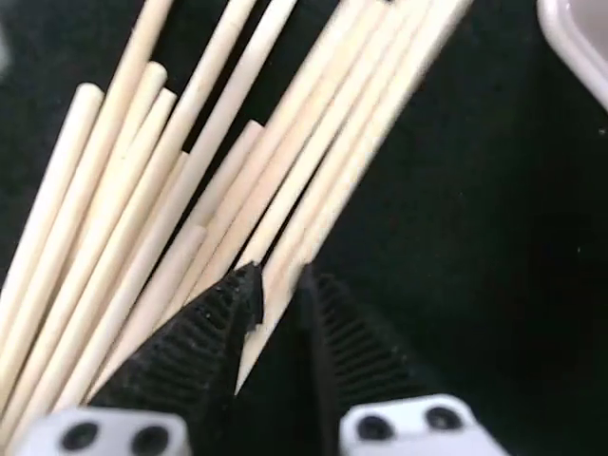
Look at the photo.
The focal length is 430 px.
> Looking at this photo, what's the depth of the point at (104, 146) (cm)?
11.4 cm
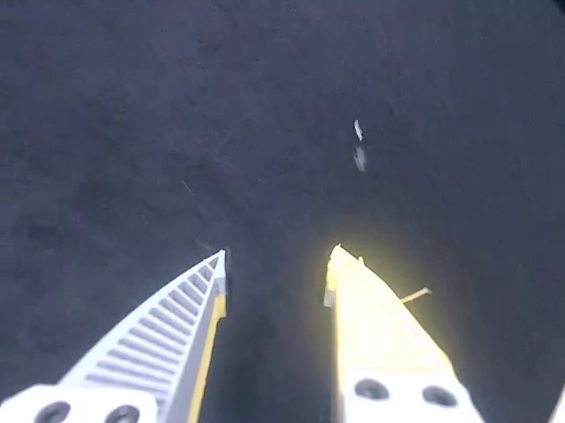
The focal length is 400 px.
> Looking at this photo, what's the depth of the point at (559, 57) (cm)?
30.5 cm
